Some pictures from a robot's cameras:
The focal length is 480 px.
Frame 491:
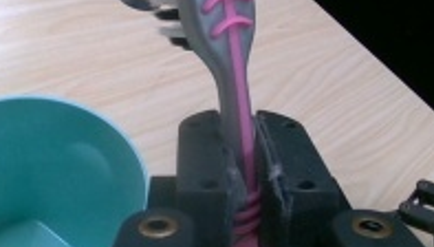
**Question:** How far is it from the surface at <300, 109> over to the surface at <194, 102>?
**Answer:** about 113 mm

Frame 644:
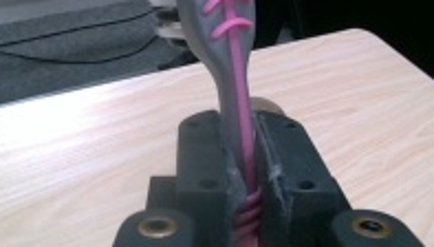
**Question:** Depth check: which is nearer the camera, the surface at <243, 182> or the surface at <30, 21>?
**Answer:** the surface at <243, 182>

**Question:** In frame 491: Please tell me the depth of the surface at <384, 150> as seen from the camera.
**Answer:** about 472 mm

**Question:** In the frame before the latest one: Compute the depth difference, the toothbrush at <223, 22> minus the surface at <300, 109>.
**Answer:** about -369 mm

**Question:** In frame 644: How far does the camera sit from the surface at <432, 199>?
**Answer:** about 425 mm

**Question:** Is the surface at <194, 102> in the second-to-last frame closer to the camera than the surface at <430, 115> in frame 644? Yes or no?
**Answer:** yes

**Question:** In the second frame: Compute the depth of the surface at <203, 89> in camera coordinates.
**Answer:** about 453 mm

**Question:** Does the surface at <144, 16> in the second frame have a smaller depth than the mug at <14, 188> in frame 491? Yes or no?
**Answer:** no

